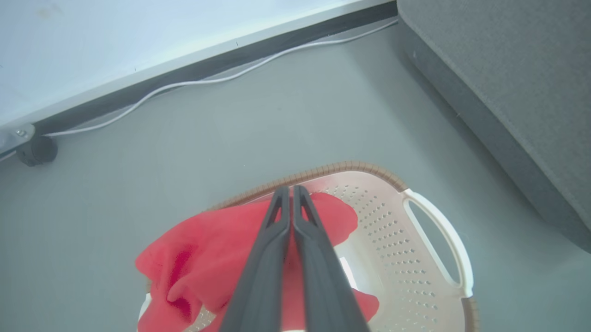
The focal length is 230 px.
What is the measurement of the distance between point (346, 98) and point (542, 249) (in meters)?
0.467

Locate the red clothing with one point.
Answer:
(194, 249)

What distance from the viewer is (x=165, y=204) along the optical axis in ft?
1.412

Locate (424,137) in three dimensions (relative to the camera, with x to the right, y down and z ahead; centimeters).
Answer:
(26.6, -8.0, 46.8)

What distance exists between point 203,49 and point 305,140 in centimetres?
30.2

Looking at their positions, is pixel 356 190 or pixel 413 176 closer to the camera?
pixel 356 190

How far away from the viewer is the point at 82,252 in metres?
0.400

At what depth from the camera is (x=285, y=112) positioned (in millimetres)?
501

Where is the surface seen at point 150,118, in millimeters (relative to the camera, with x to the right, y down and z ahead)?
(-337, -131, 504)

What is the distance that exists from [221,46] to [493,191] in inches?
25.01

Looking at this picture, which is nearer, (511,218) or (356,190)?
(356,190)

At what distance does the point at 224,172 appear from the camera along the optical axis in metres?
0.452

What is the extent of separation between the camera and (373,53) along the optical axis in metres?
0.559

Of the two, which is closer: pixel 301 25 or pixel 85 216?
pixel 85 216

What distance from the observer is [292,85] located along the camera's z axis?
528mm

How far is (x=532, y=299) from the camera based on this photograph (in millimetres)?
348

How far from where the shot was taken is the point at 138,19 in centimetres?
38.6

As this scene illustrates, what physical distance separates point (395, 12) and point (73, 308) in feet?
3.200
